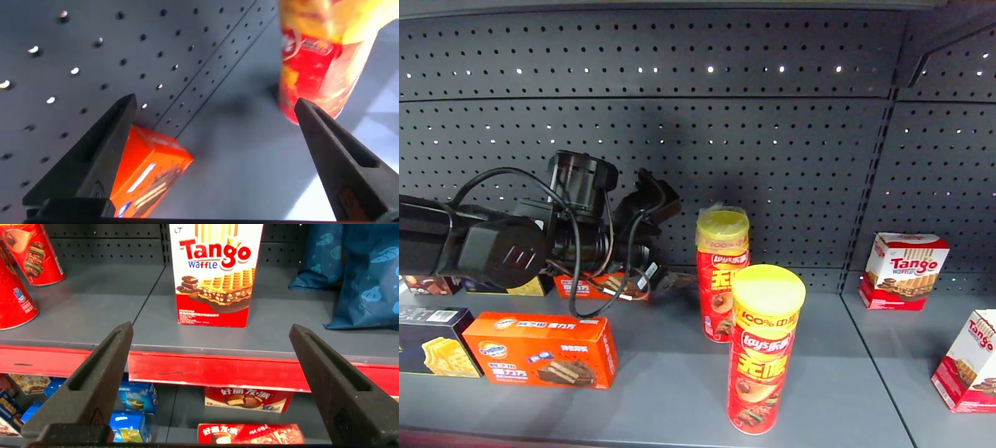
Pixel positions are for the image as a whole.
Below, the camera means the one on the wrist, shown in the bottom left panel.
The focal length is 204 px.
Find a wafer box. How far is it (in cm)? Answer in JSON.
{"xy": [214, 274], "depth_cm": 26.8}
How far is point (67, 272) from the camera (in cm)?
46.7
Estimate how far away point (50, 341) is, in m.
0.28
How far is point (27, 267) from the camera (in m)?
0.39
